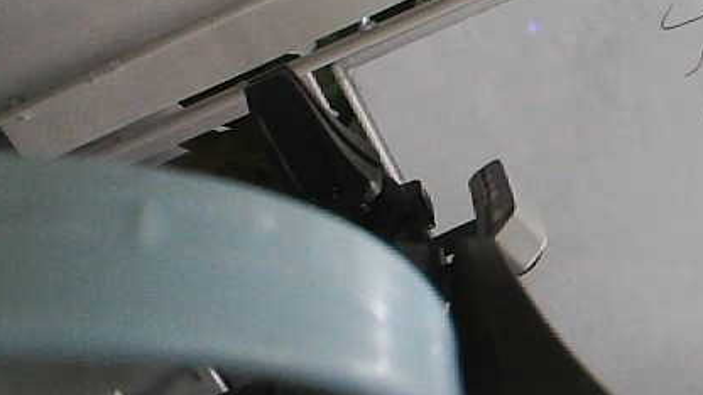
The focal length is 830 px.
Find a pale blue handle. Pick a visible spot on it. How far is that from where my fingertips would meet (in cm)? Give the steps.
Where the fingertips would meet: pixel (449, 295), depth ≈ 12.0 cm
Pale blue handle: pixel (65, 259), depth ≈ 5.8 cm
Forward = object depth − fingertip depth = 5.8 − 12.0 = -6.2 cm
Right of the fingertips ≈ -2.7 cm
Down from the fingertips ≈ -1.8 cm
Distance = √(forward² + right² + down²) = √((-6.2)² + (-2.7)² + (-1.8)²) = 7.0 cm
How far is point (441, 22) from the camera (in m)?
1.145
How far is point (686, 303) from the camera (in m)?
1.274
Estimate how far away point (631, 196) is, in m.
1.219
